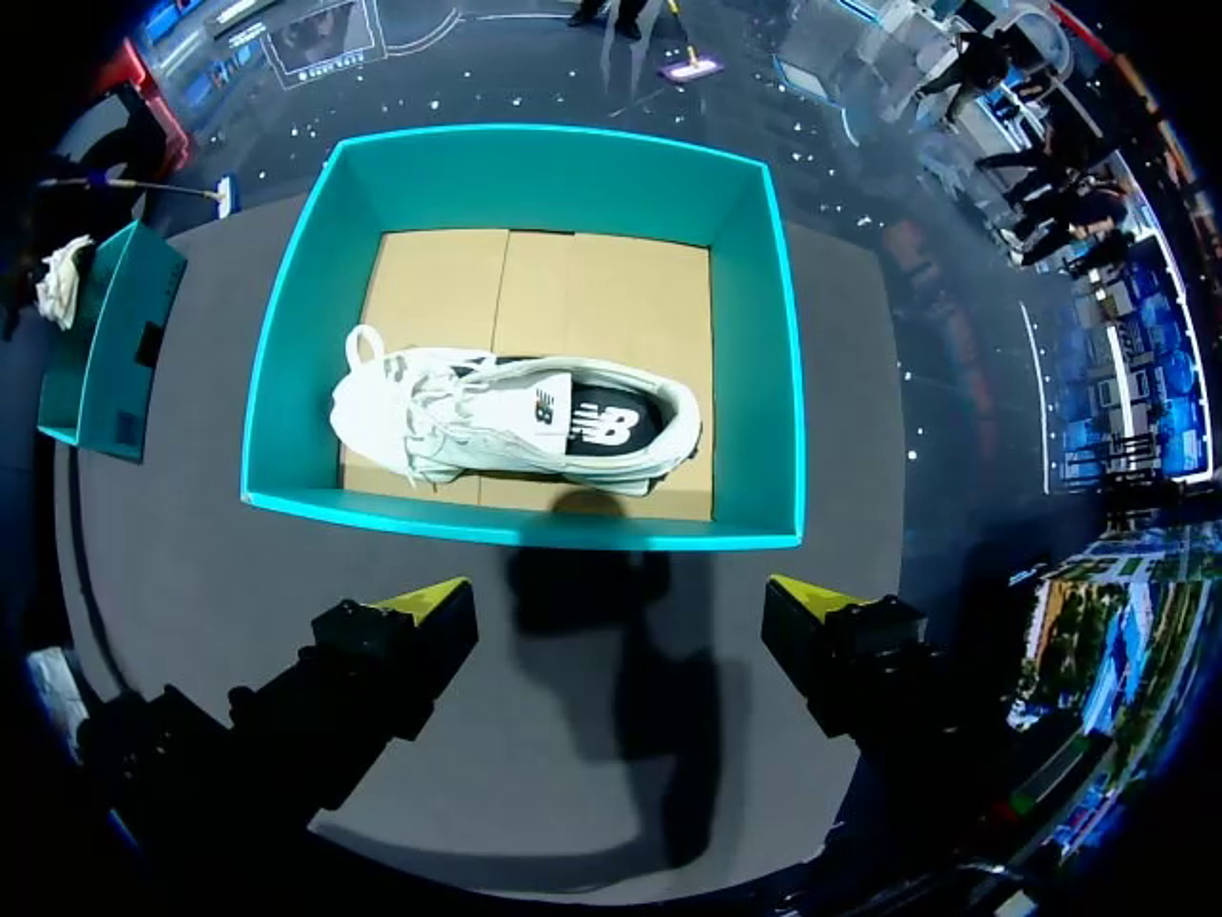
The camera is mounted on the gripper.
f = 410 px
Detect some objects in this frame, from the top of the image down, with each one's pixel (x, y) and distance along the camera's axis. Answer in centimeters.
1. teal box: [484, 174], 28.2 cm
2. white sneaker: [432, 415], 24.5 cm

